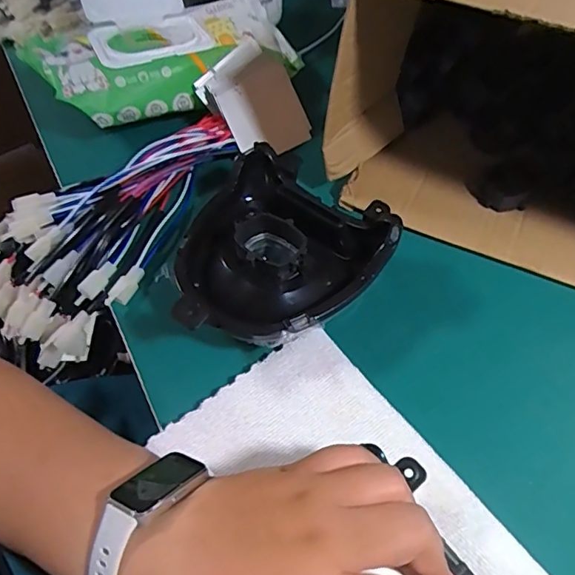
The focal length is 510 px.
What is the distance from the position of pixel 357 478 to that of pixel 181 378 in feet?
0.56

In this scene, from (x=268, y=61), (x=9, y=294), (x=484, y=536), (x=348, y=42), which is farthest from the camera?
(x=268, y=61)

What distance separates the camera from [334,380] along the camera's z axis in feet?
1.07

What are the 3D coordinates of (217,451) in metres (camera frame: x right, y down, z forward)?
(-0.042, 0.098, 0.306)

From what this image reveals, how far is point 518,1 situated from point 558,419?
0.25m

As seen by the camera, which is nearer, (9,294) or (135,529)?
(135,529)

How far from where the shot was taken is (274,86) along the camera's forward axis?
1.502 feet

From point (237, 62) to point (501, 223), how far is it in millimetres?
261

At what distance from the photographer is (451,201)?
16.40 inches

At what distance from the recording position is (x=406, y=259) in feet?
1.26

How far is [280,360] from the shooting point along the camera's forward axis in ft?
1.10

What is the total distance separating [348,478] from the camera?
22.2 centimetres

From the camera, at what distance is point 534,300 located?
366 millimetres

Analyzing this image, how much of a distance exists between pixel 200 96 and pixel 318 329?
0.23 meters

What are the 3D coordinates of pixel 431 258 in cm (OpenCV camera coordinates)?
(11.0, -2.2, 38.8)

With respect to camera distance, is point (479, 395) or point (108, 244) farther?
point (108, 244)

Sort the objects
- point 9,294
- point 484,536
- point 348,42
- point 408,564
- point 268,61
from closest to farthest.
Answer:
point 408,564 → point 484,536 → point 348,42 → point 9,294 → point 268,61

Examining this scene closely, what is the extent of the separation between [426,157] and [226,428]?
0.28 metres

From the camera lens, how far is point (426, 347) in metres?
0.35

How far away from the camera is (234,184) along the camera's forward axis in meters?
0.38

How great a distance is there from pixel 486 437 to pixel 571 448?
1.99 inches

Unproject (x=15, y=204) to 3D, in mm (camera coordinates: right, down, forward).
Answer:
(-218, -66, 419)

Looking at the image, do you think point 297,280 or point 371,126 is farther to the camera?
point 371,126
